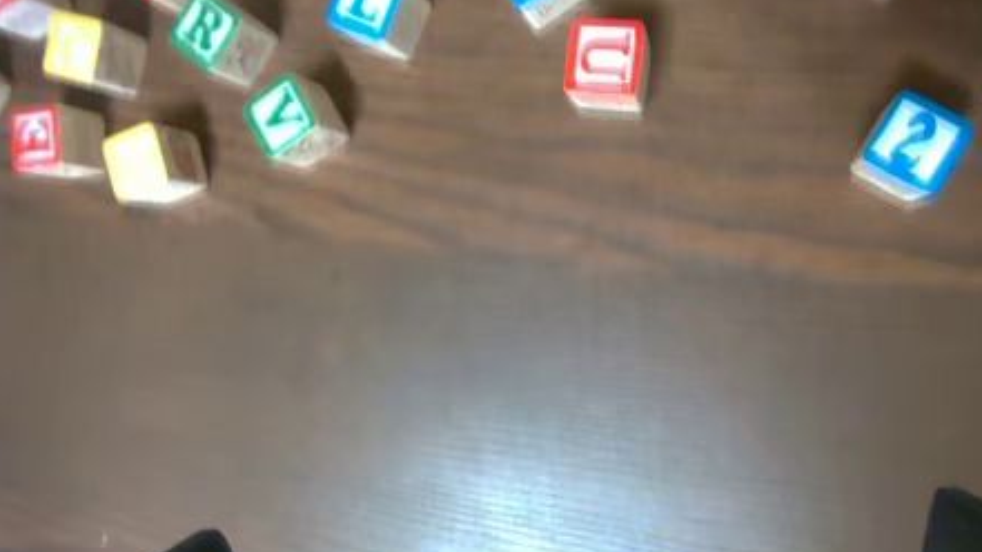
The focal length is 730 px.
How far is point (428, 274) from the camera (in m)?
0.34
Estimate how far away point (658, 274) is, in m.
0.32
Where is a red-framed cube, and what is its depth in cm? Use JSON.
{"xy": [604, 72], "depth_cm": 29.0}
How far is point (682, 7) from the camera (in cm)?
31.2
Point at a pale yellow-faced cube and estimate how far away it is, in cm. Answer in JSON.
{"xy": [150, 152], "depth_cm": 33.9}
